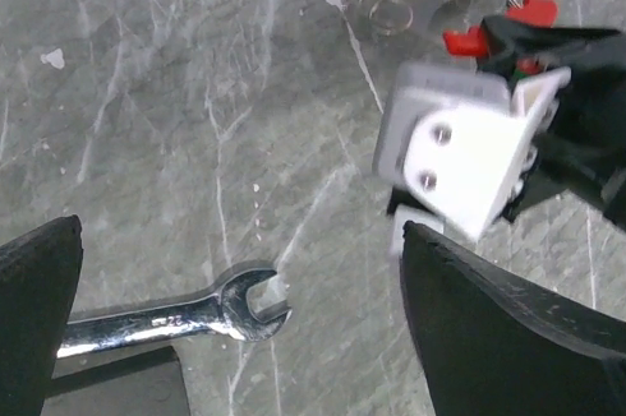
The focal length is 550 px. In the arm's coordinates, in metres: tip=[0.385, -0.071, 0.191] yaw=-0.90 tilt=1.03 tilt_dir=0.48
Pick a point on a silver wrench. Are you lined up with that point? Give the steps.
Silver wrench: pixel (213, 313)
Spot straight below the gripper: (156, 229)
Offset right in the image ≈ 0.034 m
Offset up in the image ≈ -0.047 m
Image right, in the arm's axes = (cos(yaw), sin(yaw)) = (cos(-0.90), sin(-0.90)) = (0.622, -0.783)
Image up, in the arm's axes = (-sin(yaw), cos(yaw)) = (0.783, 0.622)
Move = offset right * image right + offset up * image up = 0.034 * (0.622, -0.783) + (-0.047) * (0.783, 0.622) = (-0.016, -0.056) m
Goal = tip + move = (0.385, -0.071) + (-0.016, -0.056) = (0.369, -0.127) m
Distance to move = sqrt((-0.016)^2 + (-0.056)^2) = 0.058 m
Lined up (within 0.02 m)? 0.058 >= 0.02, so no
